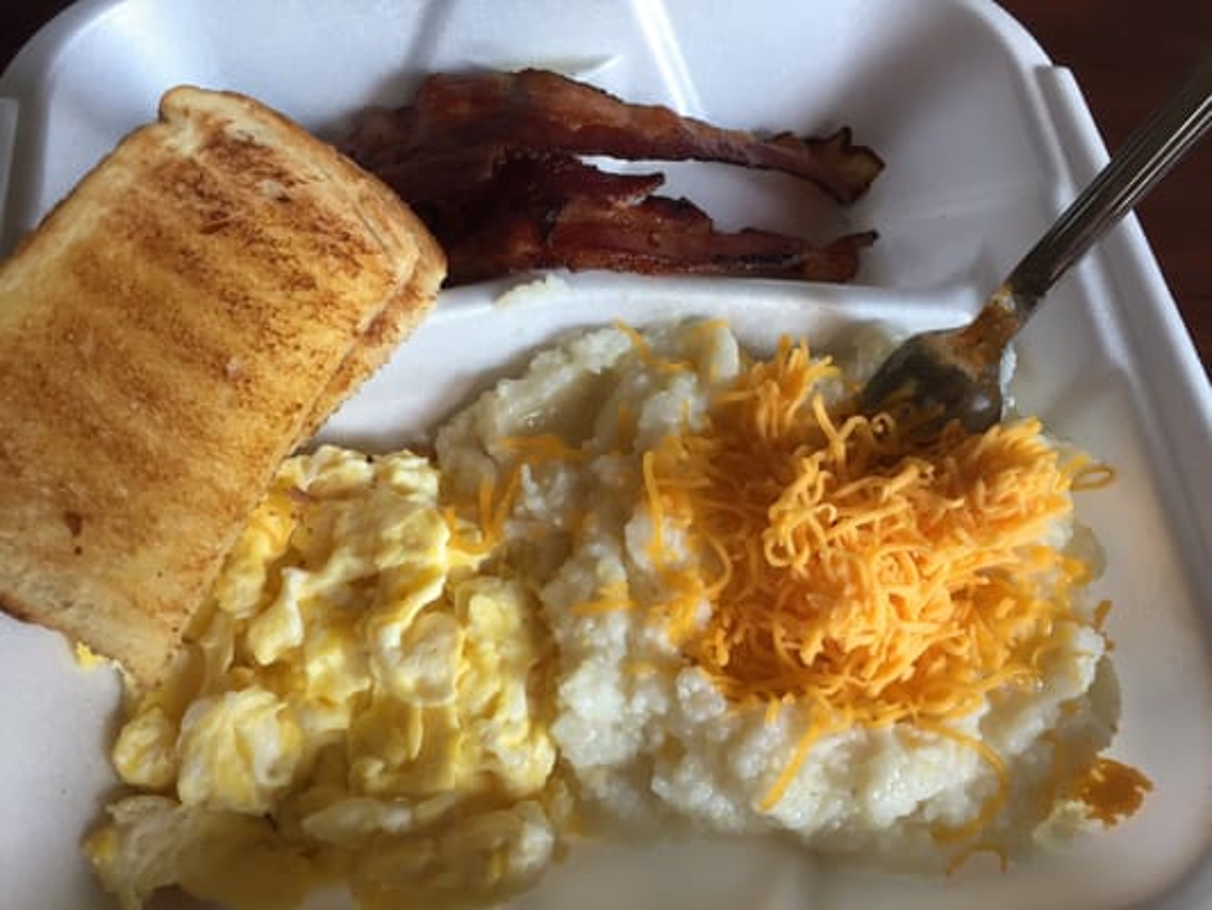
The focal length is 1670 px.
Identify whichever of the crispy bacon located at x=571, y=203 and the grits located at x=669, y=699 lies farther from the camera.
The crispy bacon.
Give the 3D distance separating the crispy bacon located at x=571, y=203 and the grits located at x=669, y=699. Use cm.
10.8 centimeters.
